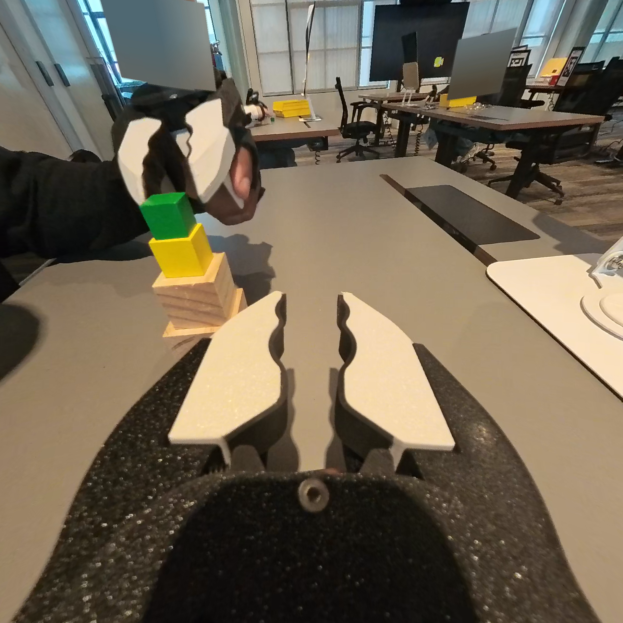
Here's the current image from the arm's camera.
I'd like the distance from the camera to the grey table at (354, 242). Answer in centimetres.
Its depth is about 38.0 centimetres.
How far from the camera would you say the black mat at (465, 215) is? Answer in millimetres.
It's about 430 millimetres away.
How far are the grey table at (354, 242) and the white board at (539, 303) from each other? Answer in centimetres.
About 22.4 centimetres, straight-line.
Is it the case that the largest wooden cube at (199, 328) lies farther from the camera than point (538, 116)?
No
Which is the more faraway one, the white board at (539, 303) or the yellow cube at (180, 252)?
The more distant is the white board.
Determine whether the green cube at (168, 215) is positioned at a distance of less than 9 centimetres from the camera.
No
